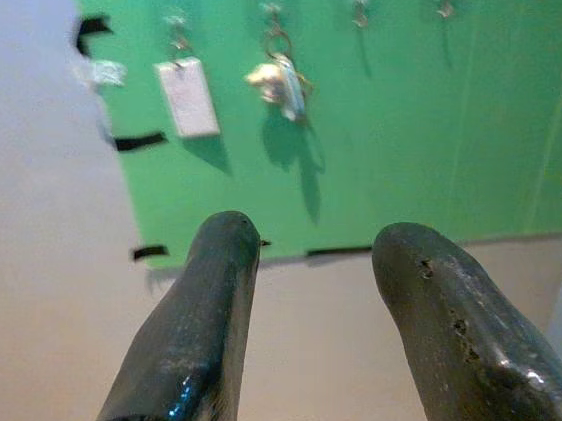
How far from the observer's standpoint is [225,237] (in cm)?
8.8

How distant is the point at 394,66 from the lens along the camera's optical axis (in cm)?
40.7

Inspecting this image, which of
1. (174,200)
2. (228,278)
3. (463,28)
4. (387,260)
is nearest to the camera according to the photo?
(228,278)

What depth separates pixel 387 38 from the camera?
0.394 meters

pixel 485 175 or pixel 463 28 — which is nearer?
pixel 463 28

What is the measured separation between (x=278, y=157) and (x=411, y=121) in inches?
5.89

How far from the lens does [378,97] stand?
16.61 inches

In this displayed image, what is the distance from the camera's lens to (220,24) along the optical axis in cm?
38.2

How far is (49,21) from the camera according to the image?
14.89 inches

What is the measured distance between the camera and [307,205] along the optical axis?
1.583 ft

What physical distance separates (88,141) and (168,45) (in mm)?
137

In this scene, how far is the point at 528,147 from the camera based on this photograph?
45.9 centimetres

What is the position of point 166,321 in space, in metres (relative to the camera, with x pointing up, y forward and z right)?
(-0.017, 0.063, -0.017)

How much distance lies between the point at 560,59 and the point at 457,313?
0.465 m

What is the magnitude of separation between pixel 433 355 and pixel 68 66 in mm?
434

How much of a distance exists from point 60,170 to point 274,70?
262 millimetres

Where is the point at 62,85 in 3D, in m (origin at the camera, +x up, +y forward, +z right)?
(0.125, 0.406, -0.218)

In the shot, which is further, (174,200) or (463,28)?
(174,200)

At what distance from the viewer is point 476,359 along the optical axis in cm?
6.0

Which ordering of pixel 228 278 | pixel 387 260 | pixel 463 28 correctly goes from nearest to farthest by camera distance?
1. pixel 228 278
2. pixel 387 260
3. pixel 463 28

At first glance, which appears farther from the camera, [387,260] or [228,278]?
[387,260]

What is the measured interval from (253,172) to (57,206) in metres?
0.232

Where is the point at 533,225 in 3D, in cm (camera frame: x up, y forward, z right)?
(-1.9, 51.7, 32.4)
